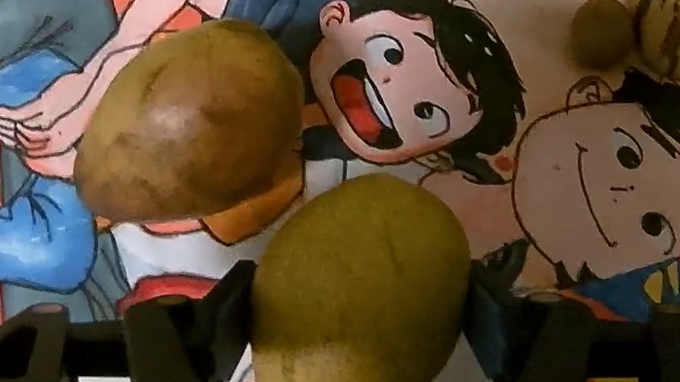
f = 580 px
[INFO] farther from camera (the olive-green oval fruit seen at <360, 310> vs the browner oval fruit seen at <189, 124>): The browner oval fruit
